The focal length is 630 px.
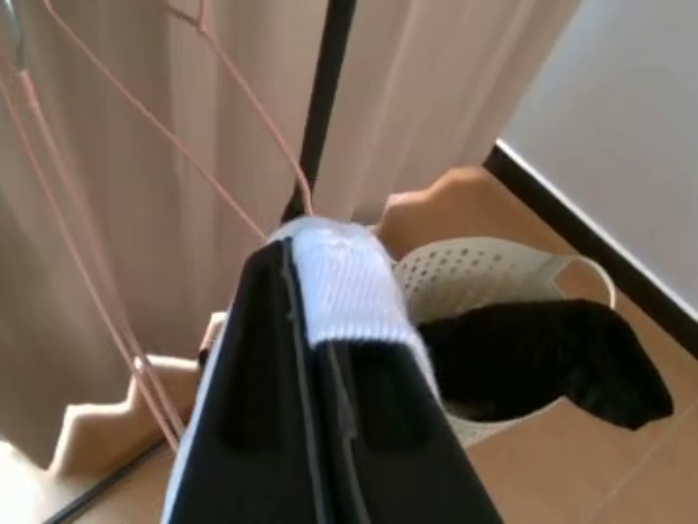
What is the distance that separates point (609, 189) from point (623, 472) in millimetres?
658

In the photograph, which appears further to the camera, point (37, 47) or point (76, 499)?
point (76, 499)

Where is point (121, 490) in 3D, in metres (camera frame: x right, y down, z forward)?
(-0.475, 0.474, 1.249)

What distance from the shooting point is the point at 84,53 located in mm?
604

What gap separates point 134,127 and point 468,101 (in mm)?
875

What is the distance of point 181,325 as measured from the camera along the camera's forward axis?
49.69 inches

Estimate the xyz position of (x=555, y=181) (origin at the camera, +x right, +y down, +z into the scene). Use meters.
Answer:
(0.517, -0.206, 1.751)

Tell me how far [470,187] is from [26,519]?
1.386m

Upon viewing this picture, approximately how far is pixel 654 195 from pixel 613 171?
0.338ft

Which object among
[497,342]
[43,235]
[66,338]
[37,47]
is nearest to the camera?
[37,47]

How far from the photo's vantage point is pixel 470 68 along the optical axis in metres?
1.292

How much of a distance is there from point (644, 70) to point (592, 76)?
0.377ft

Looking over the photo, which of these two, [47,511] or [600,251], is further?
[600,251]

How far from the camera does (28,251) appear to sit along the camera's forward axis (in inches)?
29.59

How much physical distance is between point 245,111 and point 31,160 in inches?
12.28

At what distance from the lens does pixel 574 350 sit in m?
1.233

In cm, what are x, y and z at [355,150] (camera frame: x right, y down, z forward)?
(0.5, -20.1, 116.9)

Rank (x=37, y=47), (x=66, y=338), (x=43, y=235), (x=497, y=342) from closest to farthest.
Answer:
1. (x=37, y=47)
2. (x=43, y=235)
3. (x=66, y=338)
4. (x=497, y=342)

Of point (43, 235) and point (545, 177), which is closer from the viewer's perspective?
point (43, 235)

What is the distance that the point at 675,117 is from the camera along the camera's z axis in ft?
4.722

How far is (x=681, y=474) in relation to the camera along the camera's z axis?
150.4cm

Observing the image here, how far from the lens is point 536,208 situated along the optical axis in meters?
1.833

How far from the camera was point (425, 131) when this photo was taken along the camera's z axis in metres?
1.401
